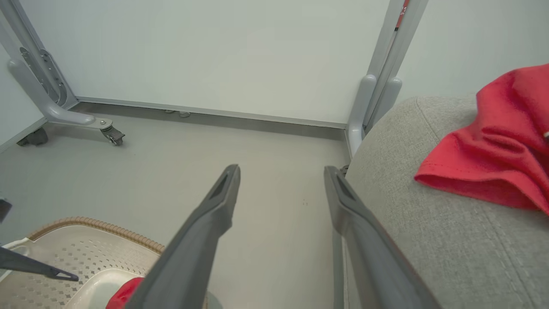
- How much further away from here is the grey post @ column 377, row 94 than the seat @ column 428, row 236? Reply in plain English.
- Just about 0.413 m.
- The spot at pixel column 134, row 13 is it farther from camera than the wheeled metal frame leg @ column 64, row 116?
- no
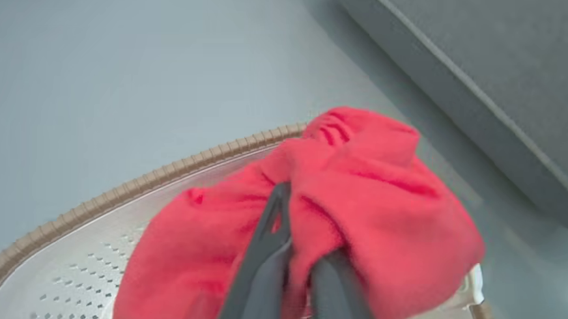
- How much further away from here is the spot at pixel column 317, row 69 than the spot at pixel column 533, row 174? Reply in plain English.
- Just about 0.135 m.
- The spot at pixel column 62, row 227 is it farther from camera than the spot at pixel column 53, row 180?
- no
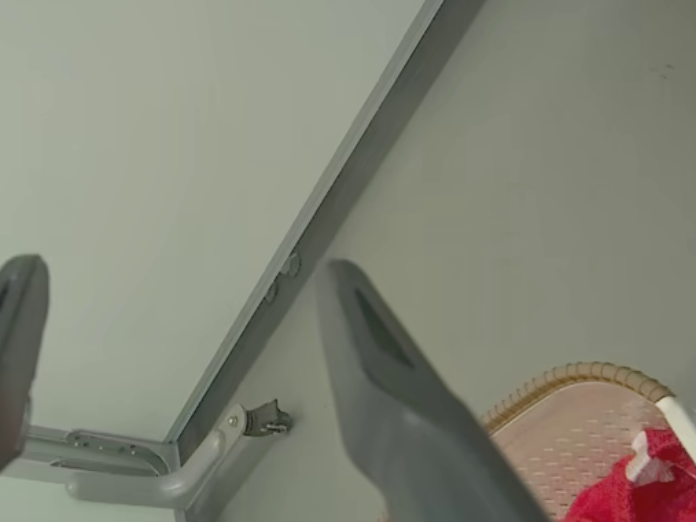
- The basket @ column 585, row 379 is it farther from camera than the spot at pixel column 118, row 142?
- no
